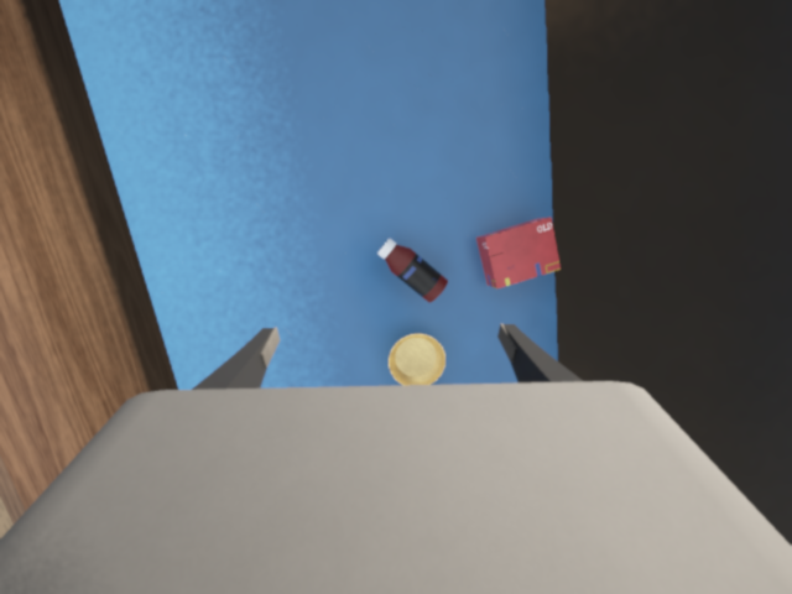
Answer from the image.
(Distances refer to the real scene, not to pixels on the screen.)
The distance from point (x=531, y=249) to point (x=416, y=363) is 26 cm.
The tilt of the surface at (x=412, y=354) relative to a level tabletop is 0°.
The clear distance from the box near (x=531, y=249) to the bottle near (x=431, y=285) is 7 cm.
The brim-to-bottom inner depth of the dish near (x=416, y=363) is 2 cm.
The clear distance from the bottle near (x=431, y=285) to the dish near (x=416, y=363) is 5 cm.
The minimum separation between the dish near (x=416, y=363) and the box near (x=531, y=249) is 12 cm.
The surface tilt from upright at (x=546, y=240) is 90°.
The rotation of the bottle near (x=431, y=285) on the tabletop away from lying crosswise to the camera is 40°.
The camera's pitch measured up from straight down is 11°.
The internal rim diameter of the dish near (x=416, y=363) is 9 cm.
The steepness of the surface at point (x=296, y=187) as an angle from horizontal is 0°.
